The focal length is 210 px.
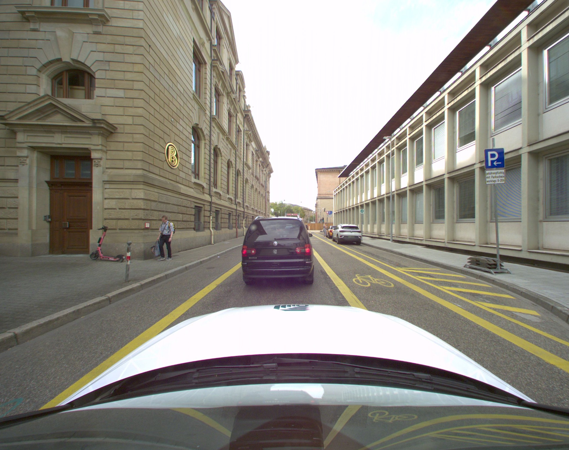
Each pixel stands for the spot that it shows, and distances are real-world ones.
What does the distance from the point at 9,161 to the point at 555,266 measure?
19.5 m

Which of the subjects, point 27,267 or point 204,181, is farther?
point 204,181

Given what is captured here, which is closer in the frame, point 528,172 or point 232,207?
point 528,172

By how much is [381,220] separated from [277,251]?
62.1 feet

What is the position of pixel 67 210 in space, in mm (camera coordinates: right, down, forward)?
(-8948, -542, 8624)

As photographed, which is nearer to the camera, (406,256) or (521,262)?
(521,262)

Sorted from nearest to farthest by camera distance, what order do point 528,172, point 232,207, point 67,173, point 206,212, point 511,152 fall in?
point 528,172
point 511,152
point 67,173
point 206,212
point 232,207

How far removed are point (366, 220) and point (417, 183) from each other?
11046 mm

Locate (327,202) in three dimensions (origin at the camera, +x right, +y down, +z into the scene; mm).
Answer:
(11879, -6297, 64132)

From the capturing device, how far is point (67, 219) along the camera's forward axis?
8632 millimetres

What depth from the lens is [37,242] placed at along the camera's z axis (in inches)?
317

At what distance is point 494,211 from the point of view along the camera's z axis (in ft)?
30.3

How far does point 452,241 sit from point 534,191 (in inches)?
161

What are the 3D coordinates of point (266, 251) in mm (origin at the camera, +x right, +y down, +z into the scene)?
(-506, 614, 4852)

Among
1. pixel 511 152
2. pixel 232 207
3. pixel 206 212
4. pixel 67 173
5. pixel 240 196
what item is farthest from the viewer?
pixel 240 196

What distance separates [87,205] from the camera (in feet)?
28.4

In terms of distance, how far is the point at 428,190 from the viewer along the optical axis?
1345cm

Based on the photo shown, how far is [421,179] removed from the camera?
47.6 feet

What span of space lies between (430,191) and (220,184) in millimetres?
15454

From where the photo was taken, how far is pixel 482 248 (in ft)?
30.8

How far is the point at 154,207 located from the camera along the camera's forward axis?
8.99m

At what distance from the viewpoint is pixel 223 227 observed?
1832cm

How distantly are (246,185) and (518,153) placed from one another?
2589 centimetres
